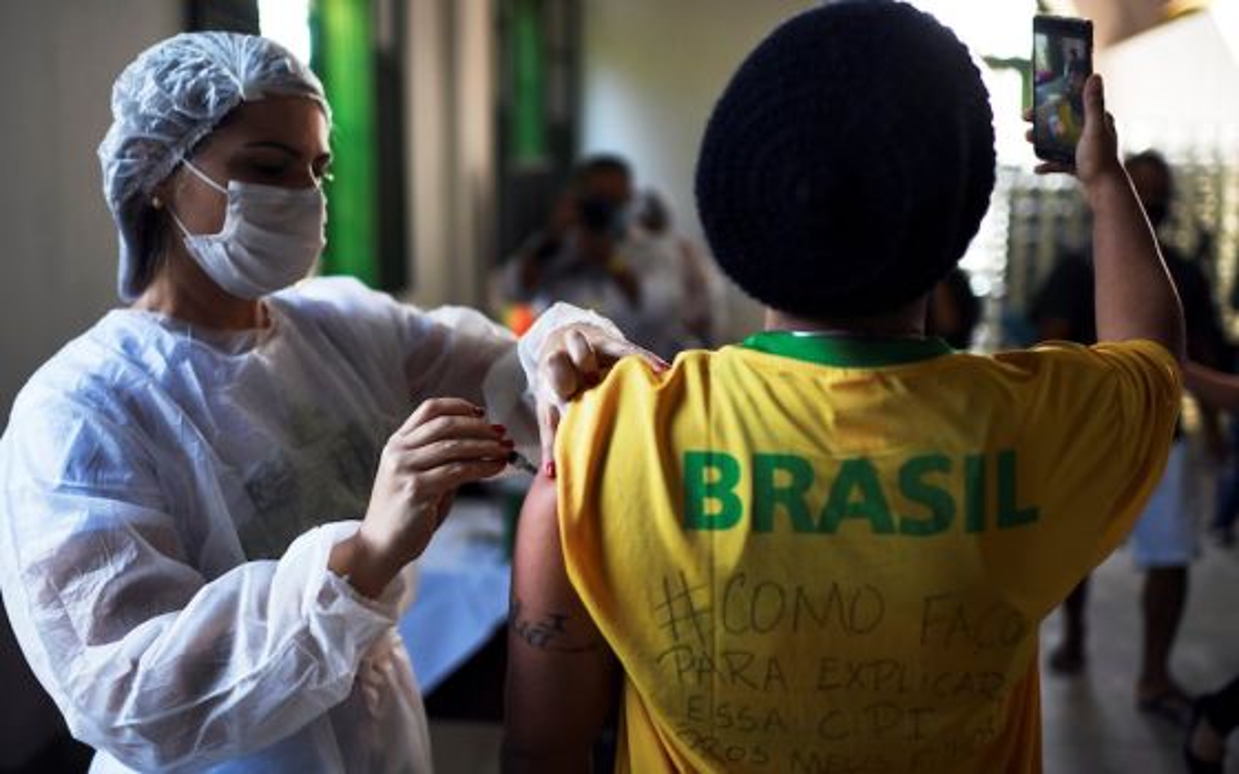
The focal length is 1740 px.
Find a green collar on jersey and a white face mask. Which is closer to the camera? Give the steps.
Green collar on jersey: at (846, 348), depth ≈ 136.8 cm
White face mask: at (259, 237), depth ≈ 177.5 cm
Depths: 136.8 < 177.5
Closer: green collar on jersey
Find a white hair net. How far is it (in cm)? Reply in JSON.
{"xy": [182, 120], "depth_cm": 174.8}
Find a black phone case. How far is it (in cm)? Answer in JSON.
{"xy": [1058, 32], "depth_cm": 157.2}
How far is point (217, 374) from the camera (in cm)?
176.0
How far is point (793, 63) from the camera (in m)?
1.321
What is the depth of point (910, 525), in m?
1.345
